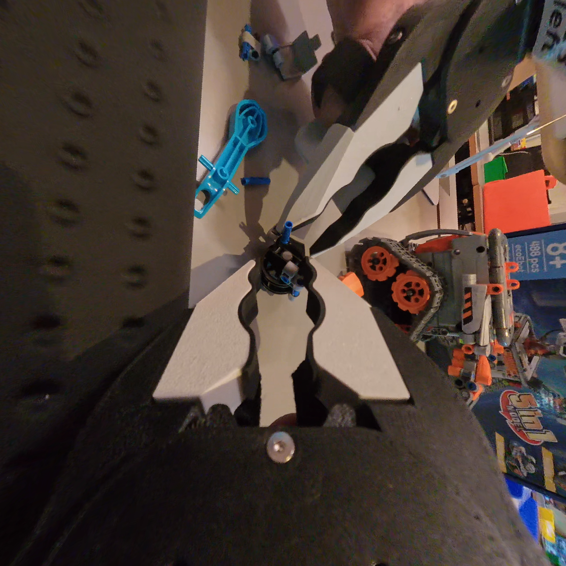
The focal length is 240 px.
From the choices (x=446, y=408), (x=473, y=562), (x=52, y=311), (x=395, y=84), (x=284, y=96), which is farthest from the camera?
(x=284, y=96)

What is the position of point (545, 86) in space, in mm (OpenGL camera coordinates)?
(336, 252, -304)

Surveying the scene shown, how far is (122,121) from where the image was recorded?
0.102 m

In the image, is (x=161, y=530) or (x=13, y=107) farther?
(x=13, y=107)

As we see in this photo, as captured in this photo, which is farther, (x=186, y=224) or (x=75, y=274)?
(x=186, y=224)

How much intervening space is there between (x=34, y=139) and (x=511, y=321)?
329mm

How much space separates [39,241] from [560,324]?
466mm

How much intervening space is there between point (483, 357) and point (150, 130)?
0.271m

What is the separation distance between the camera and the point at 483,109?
14.4cm

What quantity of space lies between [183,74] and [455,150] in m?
0.176

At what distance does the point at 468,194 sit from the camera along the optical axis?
159.6 cm

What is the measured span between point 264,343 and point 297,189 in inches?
4.15

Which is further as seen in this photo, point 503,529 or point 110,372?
point 110,372

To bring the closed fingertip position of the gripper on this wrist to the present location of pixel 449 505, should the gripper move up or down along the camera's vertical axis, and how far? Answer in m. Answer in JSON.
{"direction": "down", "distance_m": 0.054}

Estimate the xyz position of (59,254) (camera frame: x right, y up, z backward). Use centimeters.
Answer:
(-8.1, 1.0, -8.6)

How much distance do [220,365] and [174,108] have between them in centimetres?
12.6

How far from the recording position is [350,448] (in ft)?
0.162

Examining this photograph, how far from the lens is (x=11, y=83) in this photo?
80 mm

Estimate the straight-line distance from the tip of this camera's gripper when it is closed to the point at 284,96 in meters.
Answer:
0.150

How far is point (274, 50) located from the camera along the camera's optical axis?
183 mm

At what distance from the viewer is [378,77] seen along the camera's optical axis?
0.350 ft

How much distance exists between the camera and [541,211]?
4.279 feet

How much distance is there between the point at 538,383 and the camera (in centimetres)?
29.3

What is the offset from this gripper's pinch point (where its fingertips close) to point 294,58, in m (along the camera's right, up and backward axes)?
(0.010, 0.178, -0.052)

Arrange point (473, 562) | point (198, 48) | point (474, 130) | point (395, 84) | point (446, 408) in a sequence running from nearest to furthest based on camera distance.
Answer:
1. point (473, 562)
2. point (446, 408)
3. point (395, 84)
4. point (198, 48)
5. point (474, 130)

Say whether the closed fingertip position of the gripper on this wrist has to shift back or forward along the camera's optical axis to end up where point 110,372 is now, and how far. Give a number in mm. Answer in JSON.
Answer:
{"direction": "back", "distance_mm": 59}

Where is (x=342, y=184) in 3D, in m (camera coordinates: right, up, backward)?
(0.034, 0.055, -0.133)
